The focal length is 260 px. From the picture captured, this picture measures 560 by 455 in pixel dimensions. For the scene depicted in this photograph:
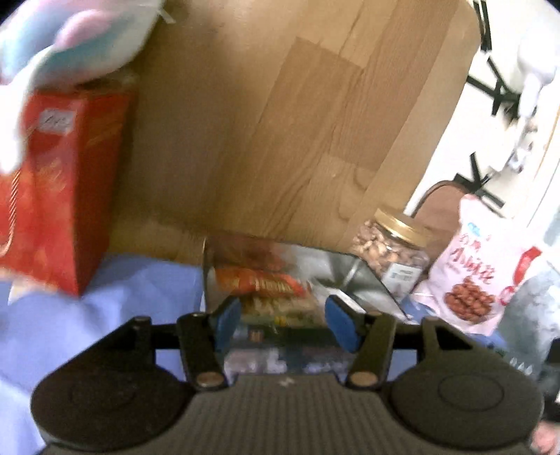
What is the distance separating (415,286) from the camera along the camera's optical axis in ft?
1.53

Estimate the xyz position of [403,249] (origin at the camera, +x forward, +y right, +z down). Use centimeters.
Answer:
(31.3, 15.0, 1.1)

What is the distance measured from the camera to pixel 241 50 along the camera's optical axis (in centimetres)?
21.7

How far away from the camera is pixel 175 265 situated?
29.1cm

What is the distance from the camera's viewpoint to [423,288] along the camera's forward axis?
17.88 inches

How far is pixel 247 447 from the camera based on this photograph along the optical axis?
0.04 metres

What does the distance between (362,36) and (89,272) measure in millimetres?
395

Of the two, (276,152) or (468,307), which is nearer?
(276,152)

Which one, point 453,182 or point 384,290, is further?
point 453,182

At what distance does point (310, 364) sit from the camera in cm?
22.1

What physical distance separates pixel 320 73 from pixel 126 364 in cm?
30.1

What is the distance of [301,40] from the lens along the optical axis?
0.718ft

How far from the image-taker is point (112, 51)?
12.4cm

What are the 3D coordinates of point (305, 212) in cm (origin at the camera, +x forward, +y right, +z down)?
(35.6, 2.5, -3.8)

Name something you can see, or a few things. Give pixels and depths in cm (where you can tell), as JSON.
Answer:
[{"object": "red carton", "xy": [60, 196]}, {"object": "nut jar", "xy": [392, 252], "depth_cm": 31.2}, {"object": "blue cloth", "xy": [140, 290], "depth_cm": 23.8}, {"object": "soft toy", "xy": [69, 42]}, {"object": "pink snack bag", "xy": [479, 276], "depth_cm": 36.1}, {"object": "wooden panel", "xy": [280, 122], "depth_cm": 27.4}]

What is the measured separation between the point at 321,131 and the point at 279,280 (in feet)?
0.59

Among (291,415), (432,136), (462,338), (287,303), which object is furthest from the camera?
(432,136)

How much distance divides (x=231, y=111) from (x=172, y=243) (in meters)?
0.18
